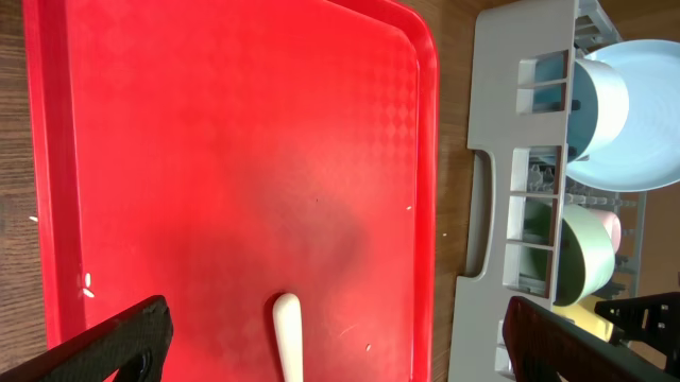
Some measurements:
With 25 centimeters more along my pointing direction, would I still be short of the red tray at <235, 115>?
no
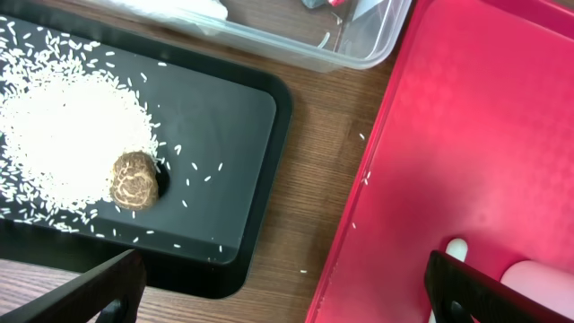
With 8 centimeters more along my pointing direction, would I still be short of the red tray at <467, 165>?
yes
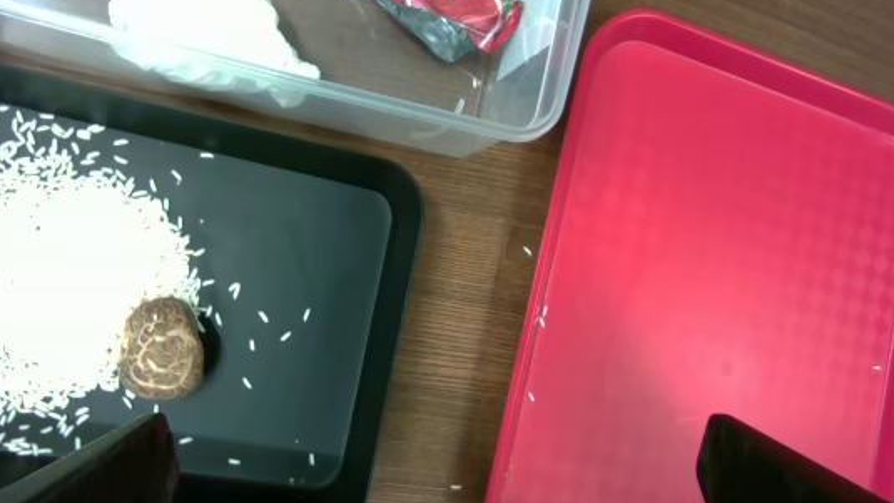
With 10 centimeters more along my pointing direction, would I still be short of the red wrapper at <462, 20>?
yes
